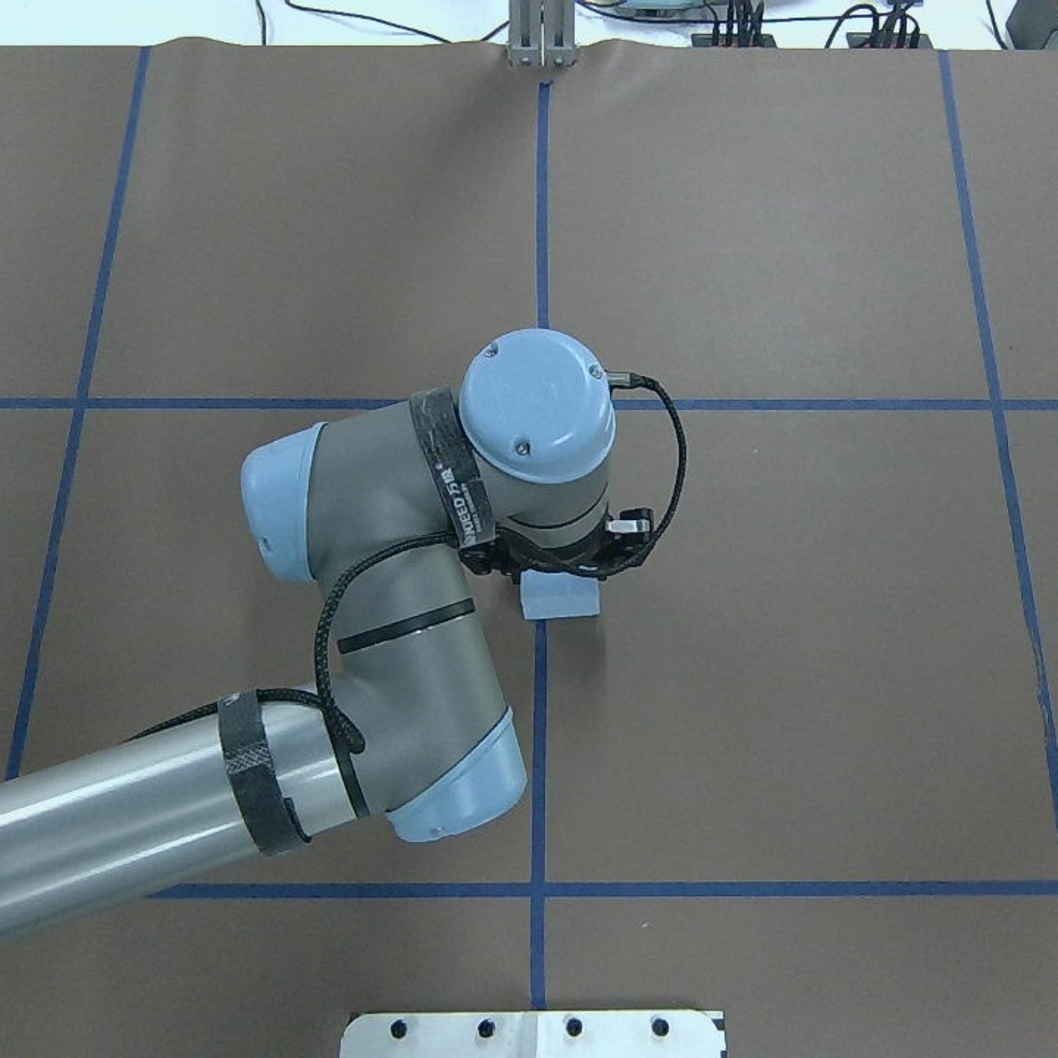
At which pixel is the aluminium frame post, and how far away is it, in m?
(541, 33), 0.991 m
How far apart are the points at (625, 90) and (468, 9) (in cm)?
30.1
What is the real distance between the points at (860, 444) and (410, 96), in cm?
55.9
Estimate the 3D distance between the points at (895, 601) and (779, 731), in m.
0.149
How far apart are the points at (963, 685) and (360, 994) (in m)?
0.514
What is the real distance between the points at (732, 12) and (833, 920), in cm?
93.6
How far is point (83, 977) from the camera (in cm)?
73.3
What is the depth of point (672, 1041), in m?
0.709
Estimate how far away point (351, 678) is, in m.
0.527
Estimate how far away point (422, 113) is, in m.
1.017
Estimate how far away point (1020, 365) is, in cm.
92.2
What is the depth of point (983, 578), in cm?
85.1
